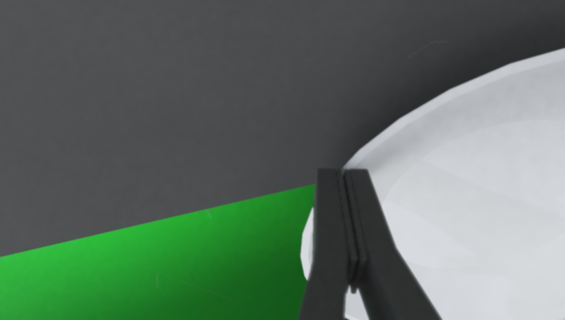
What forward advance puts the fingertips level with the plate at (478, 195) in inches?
0.8 inches
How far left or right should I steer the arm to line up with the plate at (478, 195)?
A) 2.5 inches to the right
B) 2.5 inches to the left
A) 2.5 inches to the right
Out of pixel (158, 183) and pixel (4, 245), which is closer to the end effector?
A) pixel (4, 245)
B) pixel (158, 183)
B) pixel (158, 183)
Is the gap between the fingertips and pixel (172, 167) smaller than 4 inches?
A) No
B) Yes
B) Yes
